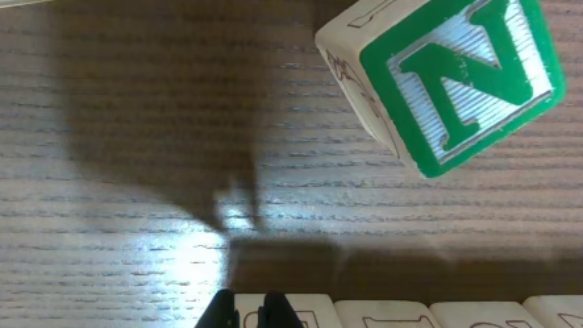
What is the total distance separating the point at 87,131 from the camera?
0.095 meters

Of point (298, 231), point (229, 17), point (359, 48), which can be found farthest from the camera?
point (298, 231)

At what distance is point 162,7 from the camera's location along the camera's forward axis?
0.088m

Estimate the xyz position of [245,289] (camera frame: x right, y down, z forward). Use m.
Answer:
(-0.013, 0.035, 0.119)

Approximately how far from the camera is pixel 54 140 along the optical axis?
0.308 feet

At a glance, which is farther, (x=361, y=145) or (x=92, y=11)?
(x=361, y=145)

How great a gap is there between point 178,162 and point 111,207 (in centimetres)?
2.1

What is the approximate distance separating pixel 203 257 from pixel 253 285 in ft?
0.055

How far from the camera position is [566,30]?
10.8 cm

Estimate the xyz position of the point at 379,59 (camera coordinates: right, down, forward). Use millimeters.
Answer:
(14, -17, 72)

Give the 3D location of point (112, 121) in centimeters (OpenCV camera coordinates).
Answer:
(-4.1, -1.0, 9.5)

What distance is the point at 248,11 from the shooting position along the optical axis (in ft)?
0.303

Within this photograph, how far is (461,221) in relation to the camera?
4.87 inches

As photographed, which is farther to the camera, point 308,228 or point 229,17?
point 308,228

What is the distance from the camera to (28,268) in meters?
0.104

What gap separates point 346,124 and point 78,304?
8.6 centimetres

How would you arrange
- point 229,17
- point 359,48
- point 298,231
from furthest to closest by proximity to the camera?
1. point 298,231
2. point 229,17
3. point 359,48

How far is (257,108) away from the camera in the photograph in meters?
0.101

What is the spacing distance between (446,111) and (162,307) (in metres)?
0.089

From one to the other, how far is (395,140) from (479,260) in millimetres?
68

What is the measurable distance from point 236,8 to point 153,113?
0.099 ft

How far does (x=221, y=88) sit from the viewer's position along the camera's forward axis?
0.319ft
